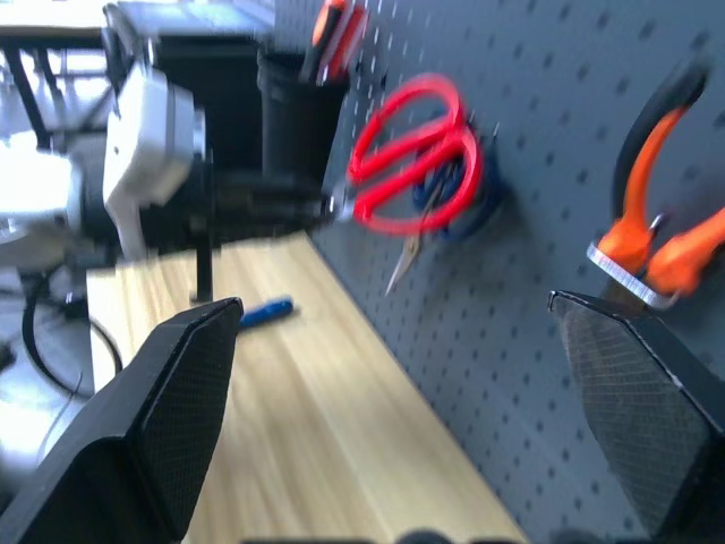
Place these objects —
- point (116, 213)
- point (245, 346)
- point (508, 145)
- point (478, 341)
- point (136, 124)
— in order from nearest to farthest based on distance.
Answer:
point (136, 124), point (116, 213), point (508, 145), point (478, 341), point (245, 346)

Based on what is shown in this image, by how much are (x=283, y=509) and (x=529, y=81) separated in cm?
34.2

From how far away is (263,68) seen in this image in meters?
0.369

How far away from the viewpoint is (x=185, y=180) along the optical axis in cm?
22.8

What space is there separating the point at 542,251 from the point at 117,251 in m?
0.243

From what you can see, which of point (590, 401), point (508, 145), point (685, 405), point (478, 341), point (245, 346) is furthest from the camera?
point (245, 346)

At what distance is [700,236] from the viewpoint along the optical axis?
18.1cm

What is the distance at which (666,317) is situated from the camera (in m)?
0.211

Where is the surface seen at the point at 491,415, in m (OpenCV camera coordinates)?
(0.105, 0.112, 0.352)

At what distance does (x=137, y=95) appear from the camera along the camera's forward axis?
7.26 inches

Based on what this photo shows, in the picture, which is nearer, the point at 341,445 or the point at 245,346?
the point at 341,445

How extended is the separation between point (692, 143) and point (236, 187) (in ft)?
0.723

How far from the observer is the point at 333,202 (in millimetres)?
284

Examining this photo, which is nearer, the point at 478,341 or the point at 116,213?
the point at 116,213

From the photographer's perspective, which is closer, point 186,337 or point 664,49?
point 186,337

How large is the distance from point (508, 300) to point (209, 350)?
0.836 feet

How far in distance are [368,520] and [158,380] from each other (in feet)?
1.073

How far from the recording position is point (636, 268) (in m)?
0.205

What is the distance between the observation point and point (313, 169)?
419 millimetres

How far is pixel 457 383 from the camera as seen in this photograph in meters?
0.384

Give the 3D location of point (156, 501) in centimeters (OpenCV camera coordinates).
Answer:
(-3.0, 3.4, 6.6)

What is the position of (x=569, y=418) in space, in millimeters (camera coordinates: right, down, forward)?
(134, 92, 283)

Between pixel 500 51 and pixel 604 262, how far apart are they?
0.143 metres
